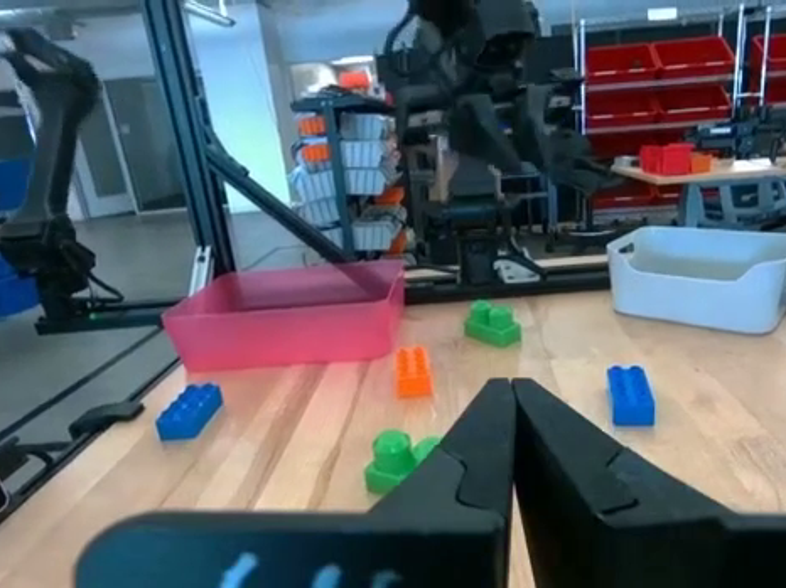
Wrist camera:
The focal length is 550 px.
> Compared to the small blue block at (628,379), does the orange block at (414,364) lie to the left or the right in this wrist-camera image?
left
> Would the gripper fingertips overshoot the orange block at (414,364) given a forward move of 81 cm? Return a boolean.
true
